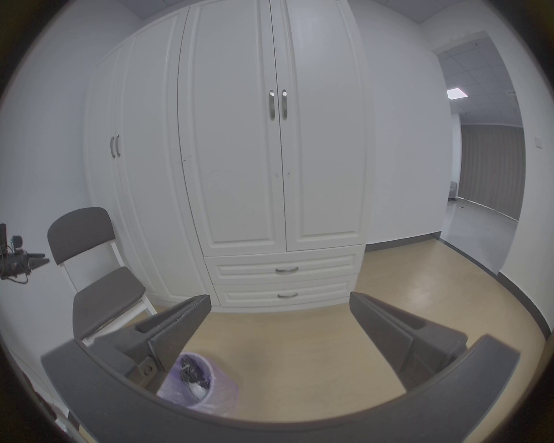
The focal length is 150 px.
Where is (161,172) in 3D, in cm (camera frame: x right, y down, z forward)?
(-49.0, -20.6, 52.0)

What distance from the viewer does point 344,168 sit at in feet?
1.793

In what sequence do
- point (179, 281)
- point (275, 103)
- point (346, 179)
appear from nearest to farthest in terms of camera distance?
point (275, 103), point (346, 179), point (179, 281)

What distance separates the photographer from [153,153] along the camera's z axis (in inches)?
19.24

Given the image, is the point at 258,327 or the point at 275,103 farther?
the point at 258,327

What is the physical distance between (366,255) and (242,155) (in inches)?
54.43

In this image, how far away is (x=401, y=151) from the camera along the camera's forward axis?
983mm

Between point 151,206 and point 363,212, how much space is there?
38.38 inches

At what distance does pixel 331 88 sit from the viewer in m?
0.431

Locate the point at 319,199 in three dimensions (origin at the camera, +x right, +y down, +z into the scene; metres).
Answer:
(0.174, -0.090, 0.590)

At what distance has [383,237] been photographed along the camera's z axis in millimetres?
1288

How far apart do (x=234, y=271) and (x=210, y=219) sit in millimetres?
281

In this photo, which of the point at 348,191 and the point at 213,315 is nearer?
the point at 348,191

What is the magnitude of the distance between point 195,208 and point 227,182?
0.183 metres

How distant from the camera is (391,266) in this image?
109.2 centimetres

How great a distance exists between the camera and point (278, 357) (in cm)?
56.9

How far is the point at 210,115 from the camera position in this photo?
18.04 inches

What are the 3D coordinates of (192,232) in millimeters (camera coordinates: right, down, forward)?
(-381, 47, 620)

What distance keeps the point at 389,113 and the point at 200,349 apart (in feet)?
6.784

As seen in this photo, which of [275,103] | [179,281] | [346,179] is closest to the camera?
[275,103]

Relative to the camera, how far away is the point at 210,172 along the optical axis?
53.5 centimetres

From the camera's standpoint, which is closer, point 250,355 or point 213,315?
point 250,355

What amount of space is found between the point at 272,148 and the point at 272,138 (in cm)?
4.0
